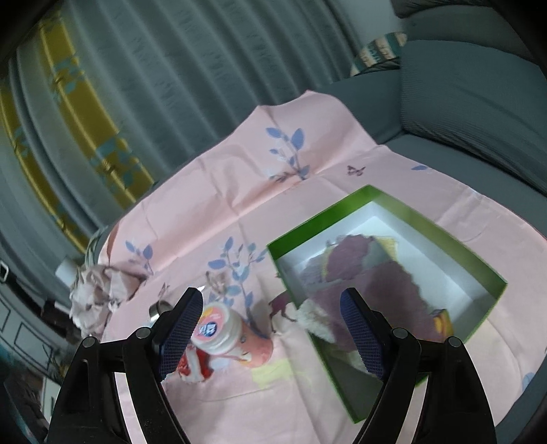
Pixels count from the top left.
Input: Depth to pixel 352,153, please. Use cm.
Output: It's about 56 cm away.
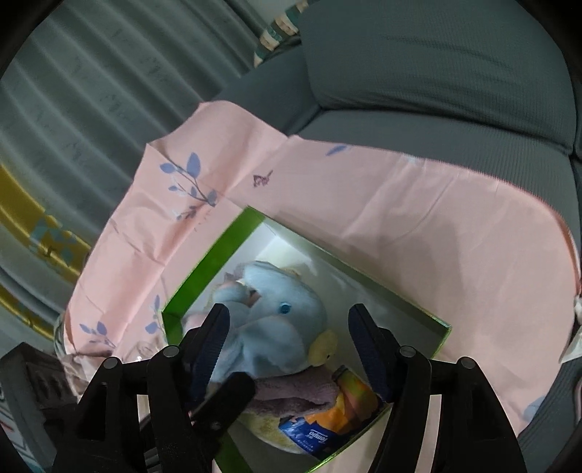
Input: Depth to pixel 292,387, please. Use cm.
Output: It's about 13 cm away.
